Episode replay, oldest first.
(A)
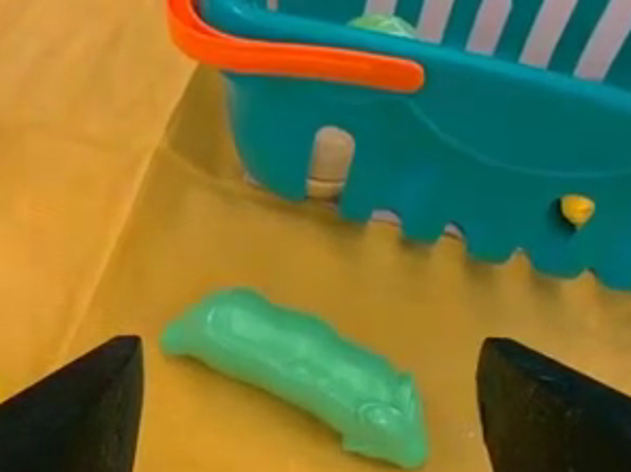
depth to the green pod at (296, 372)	21.1 cm
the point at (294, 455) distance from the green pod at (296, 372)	2.7 cm
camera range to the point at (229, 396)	22.2 cm
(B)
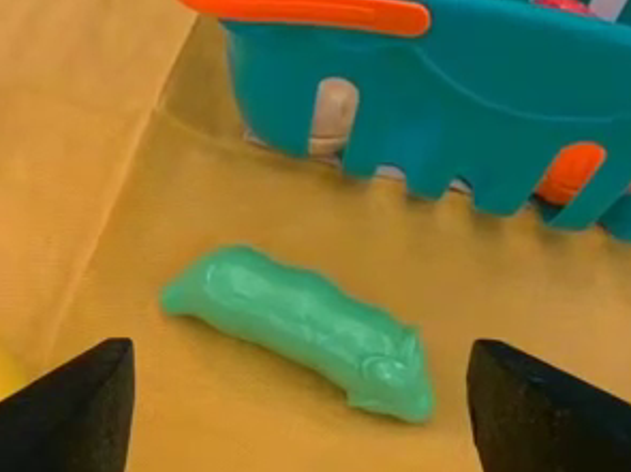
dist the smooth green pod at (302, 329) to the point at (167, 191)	8.3 cm
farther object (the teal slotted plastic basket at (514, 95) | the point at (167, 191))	The point at (167, 191)
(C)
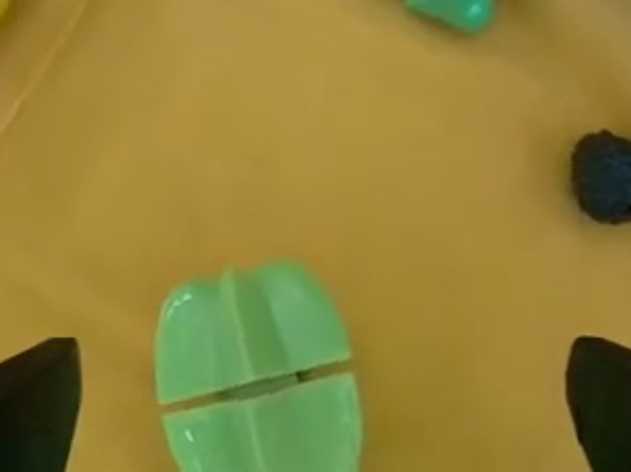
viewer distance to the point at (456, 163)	21.9 cm
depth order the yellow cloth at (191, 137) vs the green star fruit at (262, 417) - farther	The yellow cloth
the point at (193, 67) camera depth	22.2 cm
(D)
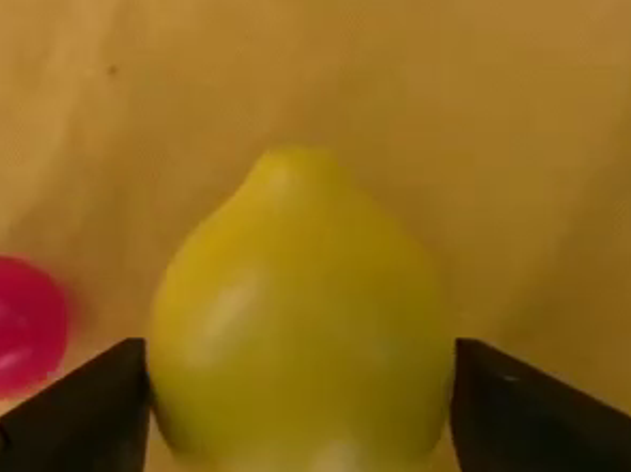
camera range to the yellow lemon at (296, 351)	8.9 cm
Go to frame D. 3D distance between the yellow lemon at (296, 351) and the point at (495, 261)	4.2 cm
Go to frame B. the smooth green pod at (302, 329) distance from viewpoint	21.1 cm
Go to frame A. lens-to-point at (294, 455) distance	21.4 cm
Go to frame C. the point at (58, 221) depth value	21.1 cm
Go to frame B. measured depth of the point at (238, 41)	22.0 cm
